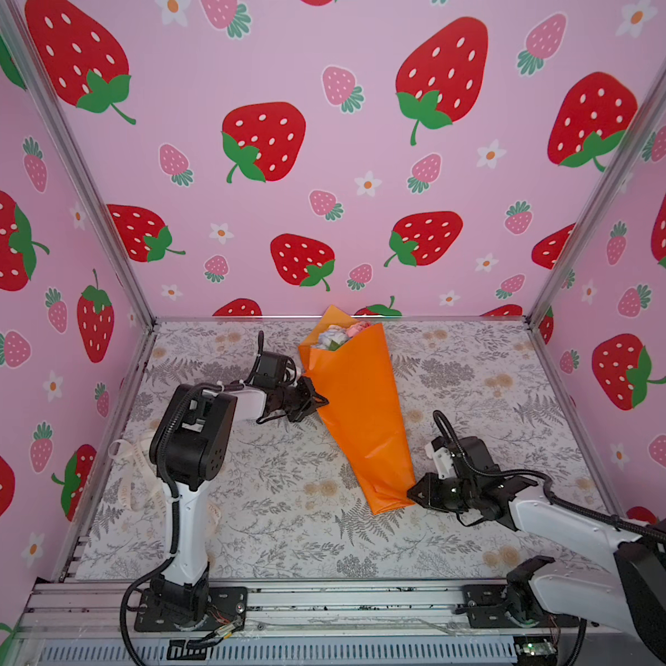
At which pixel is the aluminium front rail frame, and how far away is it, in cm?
(71, 621), 75.0 cm
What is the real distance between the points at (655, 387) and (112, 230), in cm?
128.9
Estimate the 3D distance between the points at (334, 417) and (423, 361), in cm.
33.2
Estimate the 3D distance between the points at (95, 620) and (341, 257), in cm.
97.2
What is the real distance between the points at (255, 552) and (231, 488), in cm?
15.1
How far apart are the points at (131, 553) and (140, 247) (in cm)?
74.3
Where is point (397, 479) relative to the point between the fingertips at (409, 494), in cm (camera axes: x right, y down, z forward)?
-2.1, -2.7, 2.3
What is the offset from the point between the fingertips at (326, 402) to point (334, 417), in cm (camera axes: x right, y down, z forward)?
1.8, 3.4, -3.9
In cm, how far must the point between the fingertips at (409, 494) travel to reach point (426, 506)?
9.9
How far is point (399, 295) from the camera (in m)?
1.216
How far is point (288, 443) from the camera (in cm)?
97.9
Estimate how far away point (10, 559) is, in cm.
76.0
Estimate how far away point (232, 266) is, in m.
1.138
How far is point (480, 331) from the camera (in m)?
1.217
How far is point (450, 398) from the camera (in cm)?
106.5
